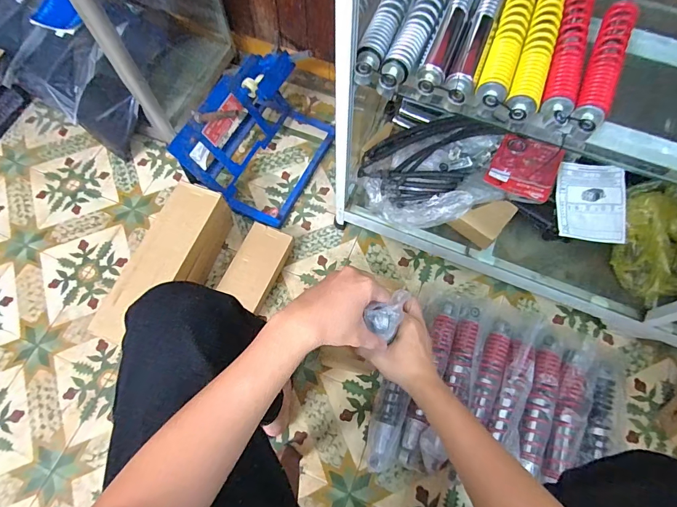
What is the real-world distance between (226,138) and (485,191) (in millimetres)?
730

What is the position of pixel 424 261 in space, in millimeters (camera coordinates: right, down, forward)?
(222, 21, 988)

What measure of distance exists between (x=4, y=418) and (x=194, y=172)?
68.0cm

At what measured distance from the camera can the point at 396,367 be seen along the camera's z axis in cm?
49.0

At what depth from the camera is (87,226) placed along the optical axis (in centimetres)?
100.6

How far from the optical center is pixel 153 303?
17.47 inches

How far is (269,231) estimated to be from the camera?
95.7cm

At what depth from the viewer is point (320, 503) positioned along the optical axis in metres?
0.789

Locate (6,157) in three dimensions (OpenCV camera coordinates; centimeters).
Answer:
(-92.5, -26.7, 107.2)

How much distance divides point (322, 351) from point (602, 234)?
0.691 metres

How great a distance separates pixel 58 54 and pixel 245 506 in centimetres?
124.1

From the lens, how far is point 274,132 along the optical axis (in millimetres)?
1093

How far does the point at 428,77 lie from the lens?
56.0 centimetres

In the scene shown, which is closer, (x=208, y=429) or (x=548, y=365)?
(x=208, y=429)

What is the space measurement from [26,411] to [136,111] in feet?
2.444

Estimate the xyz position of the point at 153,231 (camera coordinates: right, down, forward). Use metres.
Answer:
(-0.404, -0.049, 0.840)

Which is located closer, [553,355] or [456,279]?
[553,355]

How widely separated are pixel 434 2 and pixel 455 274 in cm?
59.9

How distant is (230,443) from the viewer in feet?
1.174

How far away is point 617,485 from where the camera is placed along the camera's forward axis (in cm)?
40.2

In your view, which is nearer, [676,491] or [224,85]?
[676,491]
